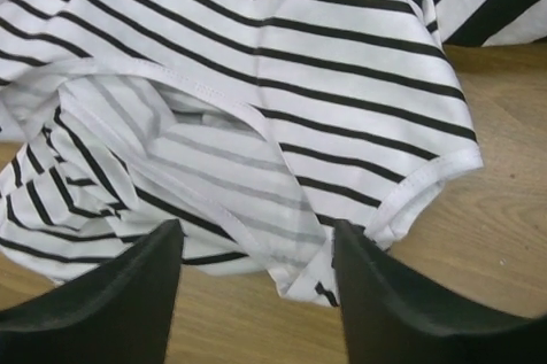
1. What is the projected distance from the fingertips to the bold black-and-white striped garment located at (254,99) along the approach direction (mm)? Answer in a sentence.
Projected onto the approach axis, the distance from the fingertips to the bold black-and-white striped garment located at (254,99) comes to 136 millimeters.
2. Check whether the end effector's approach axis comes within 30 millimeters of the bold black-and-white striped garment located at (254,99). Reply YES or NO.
NO.
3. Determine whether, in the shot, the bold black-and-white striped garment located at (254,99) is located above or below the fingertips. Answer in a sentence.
In the shot, the bold black-and-white striped garment located at (254,99) is above the fingertips.
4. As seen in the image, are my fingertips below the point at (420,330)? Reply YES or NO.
NO.
